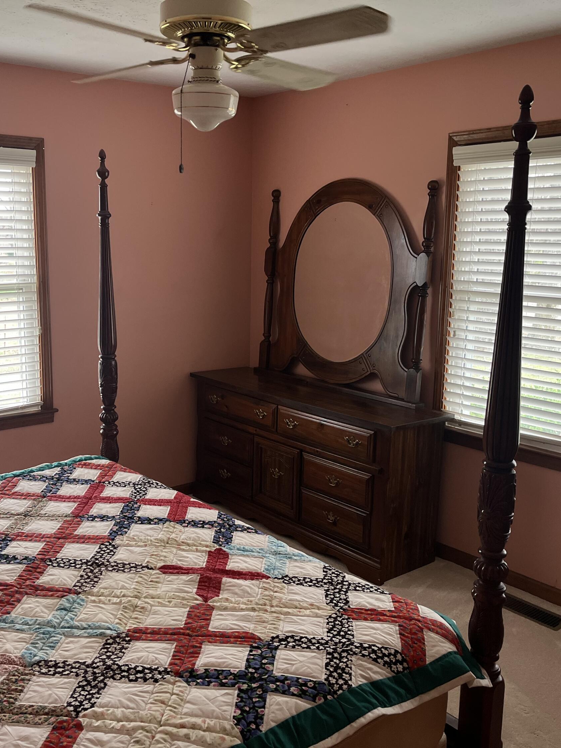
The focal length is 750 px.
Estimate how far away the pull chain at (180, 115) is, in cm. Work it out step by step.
Opposite edges: (189, 56), (182, 173)
Physical size ≈ 31.4 cm
Apparent size = sqrt((189 - 182)^2 + (173 - 56)^2) = 117 px
Depth = focal length * physical size / apparent size = 750 * 31.4 / 117 = 201.3 cm
